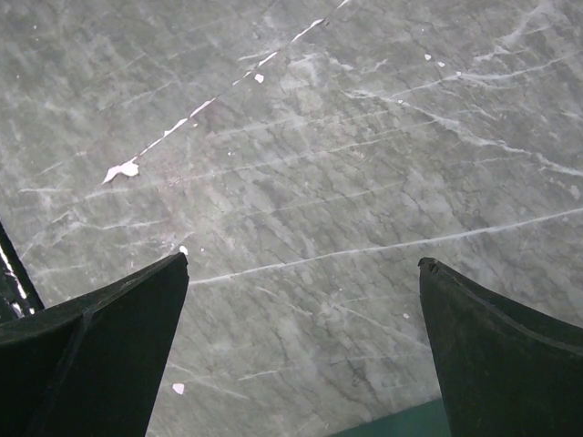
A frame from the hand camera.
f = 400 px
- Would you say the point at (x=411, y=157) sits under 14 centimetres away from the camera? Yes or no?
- No.
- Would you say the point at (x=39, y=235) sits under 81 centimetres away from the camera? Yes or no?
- Yes.
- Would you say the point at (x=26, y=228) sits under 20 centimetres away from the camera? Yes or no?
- No.
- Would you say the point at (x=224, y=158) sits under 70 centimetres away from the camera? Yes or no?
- Yes.
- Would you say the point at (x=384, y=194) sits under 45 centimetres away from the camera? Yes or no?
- Yes.
